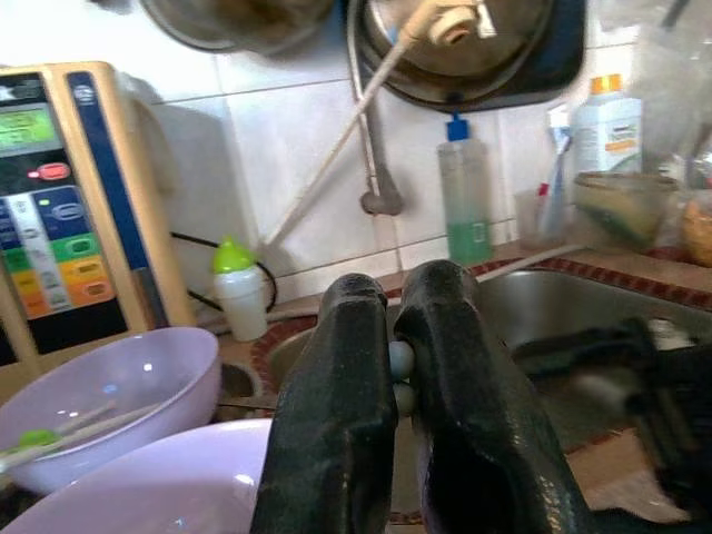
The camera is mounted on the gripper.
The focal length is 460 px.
The range from the camera to the spot at pixel x=445, y=386 is 0.06m.
The range from the camera to the spot at pixel x=335, y=210 is 0.60m.
The range from the camera to the spot at pixel x=659, y=69 is 0.67m.
